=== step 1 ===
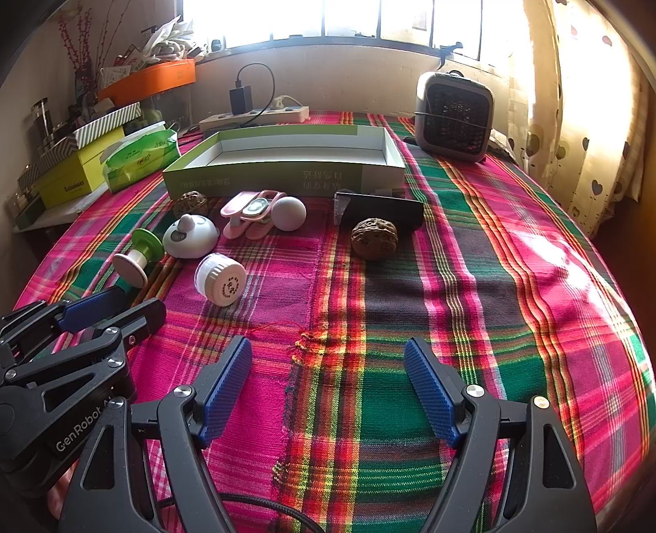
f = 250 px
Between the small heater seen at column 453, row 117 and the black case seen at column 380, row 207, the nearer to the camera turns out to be the black case.
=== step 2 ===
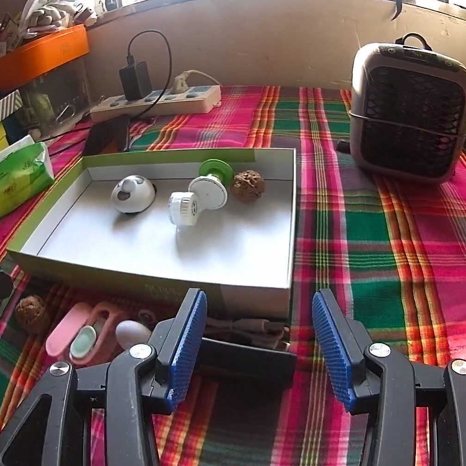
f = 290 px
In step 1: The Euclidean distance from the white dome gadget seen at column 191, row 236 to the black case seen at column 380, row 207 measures 13.7 centimetres.
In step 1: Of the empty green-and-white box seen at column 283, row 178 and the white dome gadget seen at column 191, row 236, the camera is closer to the white dome gadget.
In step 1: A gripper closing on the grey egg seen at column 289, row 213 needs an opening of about 2.6 centimetres.
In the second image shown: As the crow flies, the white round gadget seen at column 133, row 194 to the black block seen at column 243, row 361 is 18.4 centimetres.
